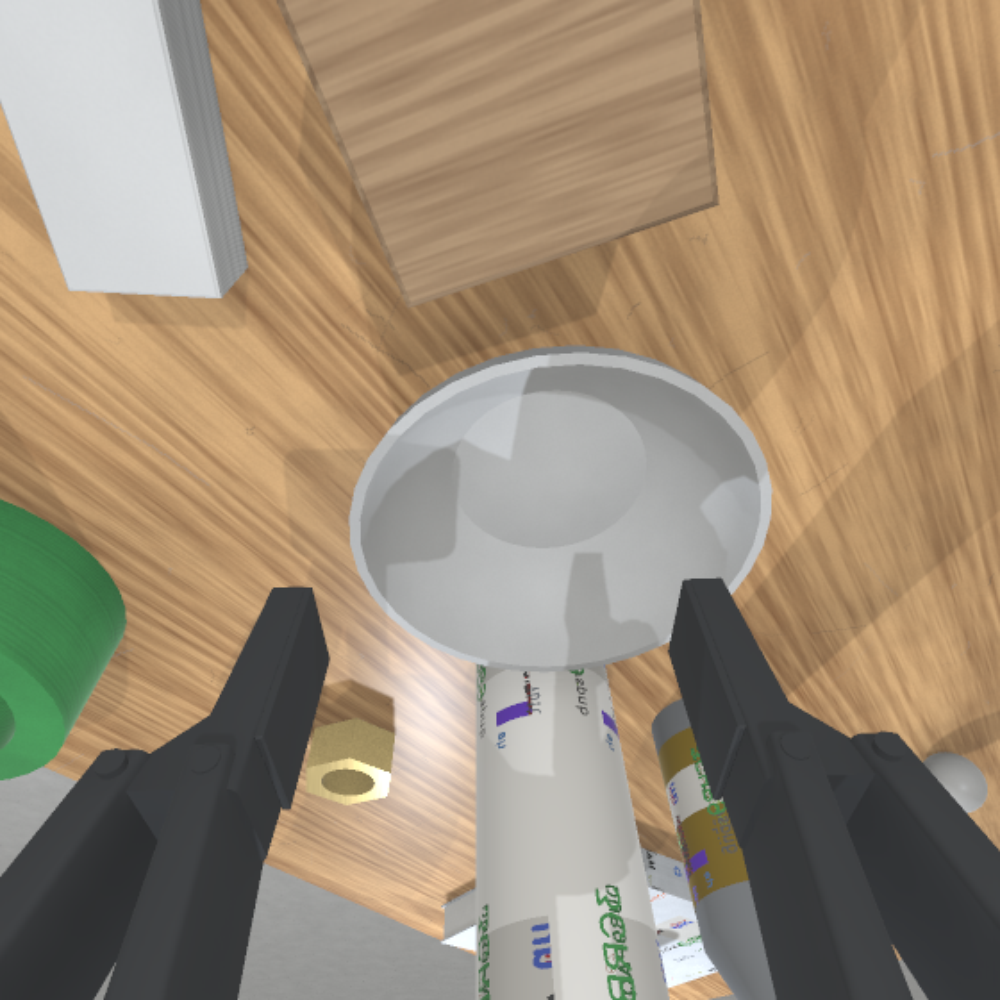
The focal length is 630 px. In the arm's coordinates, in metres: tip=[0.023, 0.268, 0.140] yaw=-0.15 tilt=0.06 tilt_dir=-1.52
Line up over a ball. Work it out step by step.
Ball: pixel (959, 779)
Where the gripper would land: (492, 446)
Offset right in the image ≈ 0.230 m
Offset up in the image ≈ -0.195 m
Image right, in the arm's axes = (cos(yaw), sin(yaw)) = (cos(-0.15), sin(-0.15)) = (0.989, -0.149)
Image up, in the arm's axes = (-sin(yaw), cos(yaw)) = (0.149, 0.989)
Move = offset right × image right + offset up × image up = 0.230 × (0.989, -0.149) + (-0.195) × (0.149, 0.989) = (0.198, -0.227) m
Target = tip + move = (0.023, 0.268) + (0.198, -0.227) = (0.221, 0.041) m
Length of the move = √(0.198² + (-0.227)²) = 0.301 m
Lined up before the move (within 0.02 m)? 0.301 ≥ 0.02, so no
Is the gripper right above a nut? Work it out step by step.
Nut: pixel (350, 752)
Where the gripper would land: (492, 446)
Offset right in the image ≈ -0.068 m
Offset up in the image ≈ -0.155 m
Image right, in the arm's axes = (cos(yaw), sin(yaw)) = (cos(-0.15), sin(-0.15)) = (0.989, -0.149)
Image up, in the arm's axes = (-sin(yaw), cos(yaw)) = (0.149, 0.989)
Move = offset right × image right + offset up × image up = -0.068 × (0.989, -0.149) + (-0.155) × (0.149, 0.989) = (-0.090, -0.143) m
Target = tip + move = (0.023, 0.268) + (-0.090, -0.143) = (-0.067, 0.125) m
Length of the move = √((-0.090)² + (-0.143)²) = 0.169 m
Lined up (within 0.02 m)? 0.169 ≥ 0.02, so no
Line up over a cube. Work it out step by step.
Cube: pixel (509, 125)
Where the gripper would land: (492, 446)
Offset right in the image ≈ 0.004 m
Offset up in the image ≈ 0.097 m
Image right, in the arm's axes = (cos(yaw), sin(yaw)) = (cos(-0.15), sin(-0.15)) = (0.989, -0.149)
Image up, in the arm's axes = (-sin(yaw), cos(yaw)) = (0.149, 0.989)
Move = offset right × image right + offset up × image up = 0.004 × (0.989, -0.149) + 0.097 × (0.149, 0.989) = (0.018, 0.095) m
Target = tip + move = (0.023, 0.268) + (0.018, 0.095) = (0.041, 0.363) m
Length of the move = √(0.018² + 0.095²) = 0.097 m
Lined up before the move (within 0.02 m)? 0.097 ≥ 0.02, so no
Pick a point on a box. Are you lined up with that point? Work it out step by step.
Box: pixel (124, 143)
Where the gripper would land: (492, 446)
Offset right in the image ≈ -0.074 m
Offset up in the image ≈ 0.090 m
Image right, in the arm's axes = (cos(yaw), sin(yaw)) = (cos(-0.15), sin(-0.15)) = (0.989, -0.149)
Image up, in the arm's axes = (-sin(yaw), cos(yaw)) = (0.149, 0.989)
Move = offset right × image right + offset up × image up = -0.074 × (0.989, -0.149) + 0.090 × (0.149, 0.989) = (-0.060, 0.100) m
Target = tip + move = (0.023, 0.268) + (-0.060, 0.100) = (-0.037, 0.368) m
Length of the move = √((-0.060)² + 0.100²) = 0.117 m
Lined up (within 0.02 m)? 0.117 ≥ 0.02, so no
